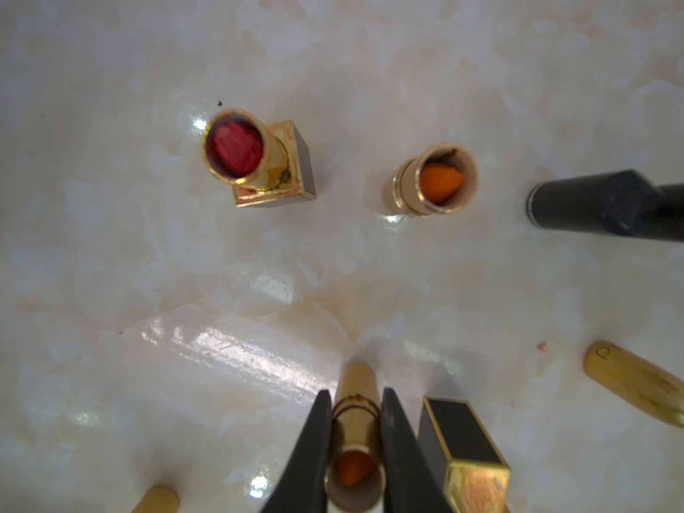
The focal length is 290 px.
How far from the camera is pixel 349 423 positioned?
0.085 meters

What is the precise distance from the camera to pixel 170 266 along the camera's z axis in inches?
5.28

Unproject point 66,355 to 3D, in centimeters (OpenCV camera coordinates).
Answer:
(-12.7, 4.2, 14.1)

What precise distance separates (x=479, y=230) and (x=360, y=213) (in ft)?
0.182

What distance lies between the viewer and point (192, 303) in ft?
0.446

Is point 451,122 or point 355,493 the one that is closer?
point 355,493

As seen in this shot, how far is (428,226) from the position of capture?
12.9cm

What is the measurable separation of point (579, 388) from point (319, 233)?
0.476 ft

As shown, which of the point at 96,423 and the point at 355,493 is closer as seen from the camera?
the point at 355,493

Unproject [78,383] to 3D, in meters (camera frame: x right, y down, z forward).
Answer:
(-0.123, 0.055, 0.142)

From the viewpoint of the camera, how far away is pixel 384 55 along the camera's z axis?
120 mm

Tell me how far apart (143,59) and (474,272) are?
6.65 inches

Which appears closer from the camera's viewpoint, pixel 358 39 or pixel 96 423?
pixel 358 39

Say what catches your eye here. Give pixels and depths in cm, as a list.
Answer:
- square black-and-gold cap [465, 443]: 11.2 cm
- round gold lipstick [357, 448]: 7.6 cm

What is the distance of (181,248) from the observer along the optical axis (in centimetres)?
13.3

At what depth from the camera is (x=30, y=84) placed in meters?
0.126

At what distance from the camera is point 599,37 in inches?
4.61

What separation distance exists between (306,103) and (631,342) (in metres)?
0.186
